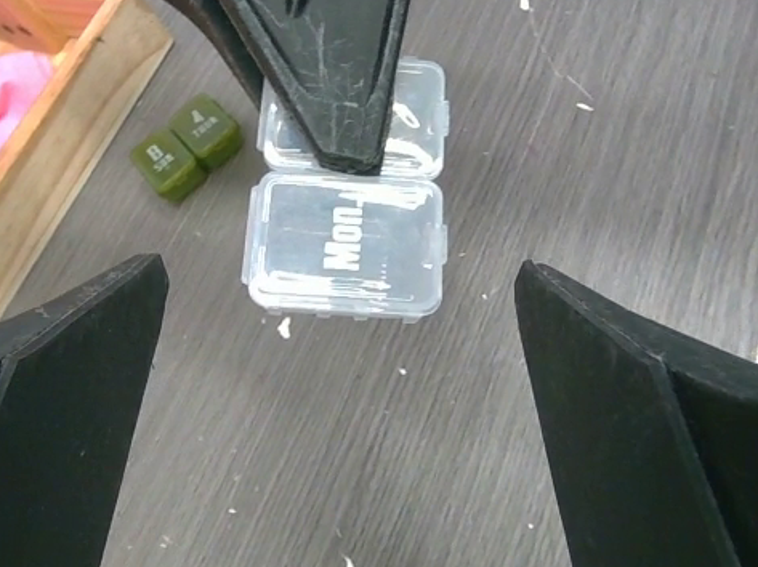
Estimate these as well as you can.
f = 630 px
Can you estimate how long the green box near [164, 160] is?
4.1 cm
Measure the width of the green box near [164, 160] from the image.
2.6 cm
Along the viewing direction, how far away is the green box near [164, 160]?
35.2 cm
